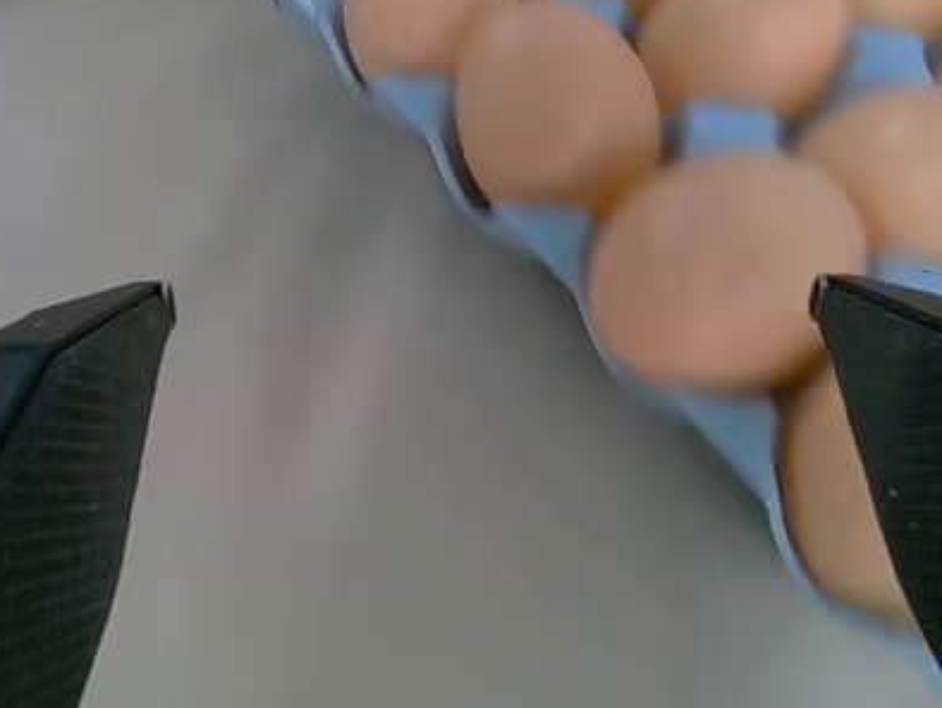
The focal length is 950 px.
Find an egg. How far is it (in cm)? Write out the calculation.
Position in the image: (747, 32)
Edges: (644, 24), (847, 37)
Size in the image = sqrt((847 - 644)**2 + (37 - 24)**2) = 203 px
True size ~ 4.0 cm
Distance = focal length * true size / size in the image = 950 * 4.0 / 203 = 18.7 cm
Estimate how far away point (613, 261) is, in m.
0.150
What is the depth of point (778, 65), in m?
0.179
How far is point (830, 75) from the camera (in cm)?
18.4
